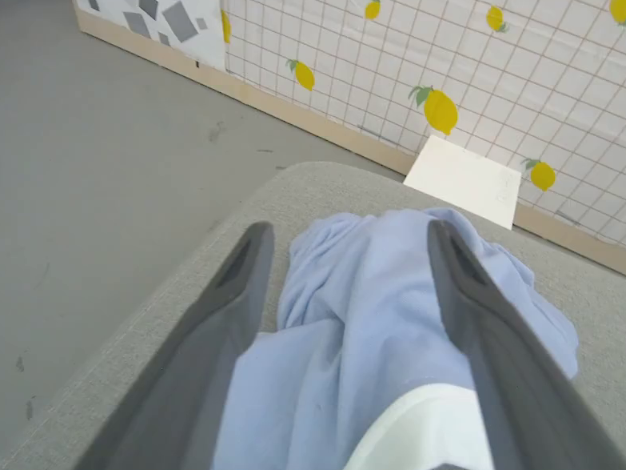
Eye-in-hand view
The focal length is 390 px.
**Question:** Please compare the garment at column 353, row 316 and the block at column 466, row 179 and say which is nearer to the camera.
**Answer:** garment

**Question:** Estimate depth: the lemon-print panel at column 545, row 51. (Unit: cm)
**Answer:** 65.2

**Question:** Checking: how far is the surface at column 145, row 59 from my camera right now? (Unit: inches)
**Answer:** 46.4

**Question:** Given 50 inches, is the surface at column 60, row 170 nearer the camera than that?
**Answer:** yep

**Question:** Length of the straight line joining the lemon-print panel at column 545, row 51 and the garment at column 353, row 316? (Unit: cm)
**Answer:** 70.7

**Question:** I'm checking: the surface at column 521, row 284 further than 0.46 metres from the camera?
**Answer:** nope

